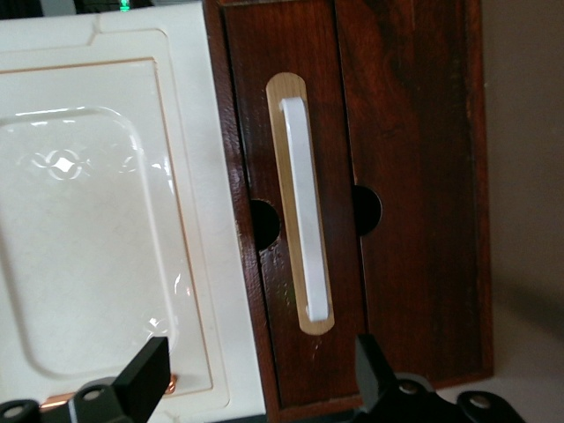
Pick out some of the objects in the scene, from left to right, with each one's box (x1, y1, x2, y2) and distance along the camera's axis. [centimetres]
1. white plastic tray: [0, 4, 263, 421]; 26.2 cm
2. dark wooden drawer cabinet: [205, 0, 493, 421]; 26.1 cm

